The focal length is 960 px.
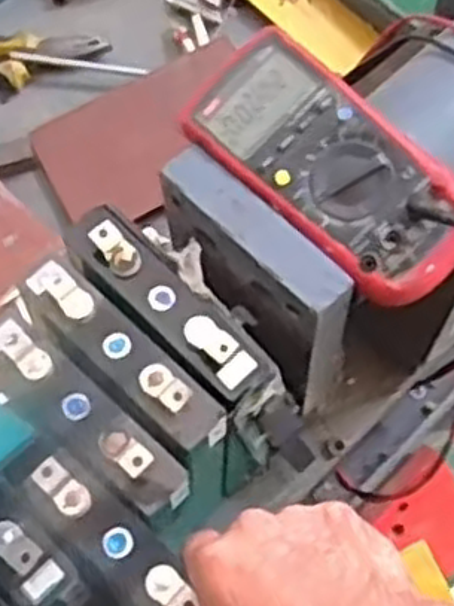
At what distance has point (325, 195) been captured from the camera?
0.542 m

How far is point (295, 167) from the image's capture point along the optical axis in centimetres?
54.7

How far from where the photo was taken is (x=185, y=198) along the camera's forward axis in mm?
555

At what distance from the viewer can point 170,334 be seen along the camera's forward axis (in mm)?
512

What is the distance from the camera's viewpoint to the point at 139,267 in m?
0.527

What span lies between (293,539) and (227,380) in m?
0.093

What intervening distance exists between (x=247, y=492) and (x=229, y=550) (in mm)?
260

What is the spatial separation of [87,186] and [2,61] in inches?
6.14

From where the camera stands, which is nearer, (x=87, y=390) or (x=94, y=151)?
(x=87, y=390)

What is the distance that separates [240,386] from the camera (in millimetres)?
504

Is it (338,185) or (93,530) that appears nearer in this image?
(93,530)

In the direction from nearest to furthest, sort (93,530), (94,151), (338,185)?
(93,530) → (338,185) → (94,151)

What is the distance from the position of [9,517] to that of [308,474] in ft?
0.907

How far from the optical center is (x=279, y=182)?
0.546 meters

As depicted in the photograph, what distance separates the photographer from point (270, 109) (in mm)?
557

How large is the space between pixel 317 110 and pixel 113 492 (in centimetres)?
23.9

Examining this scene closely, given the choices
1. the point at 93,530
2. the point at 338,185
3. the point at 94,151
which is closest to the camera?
the point at 93,530

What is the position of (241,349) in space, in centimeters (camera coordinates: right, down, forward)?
(0.8, 2.4, 51.0)

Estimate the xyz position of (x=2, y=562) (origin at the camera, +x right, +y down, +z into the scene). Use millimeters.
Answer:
(-107, 123, 465)

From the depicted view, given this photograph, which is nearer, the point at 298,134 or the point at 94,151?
the point at 298,134

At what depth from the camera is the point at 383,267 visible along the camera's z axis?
53.1cm

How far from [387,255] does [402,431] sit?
29.7 cm

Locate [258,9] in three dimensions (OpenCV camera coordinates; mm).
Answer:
(31, -291, 941)
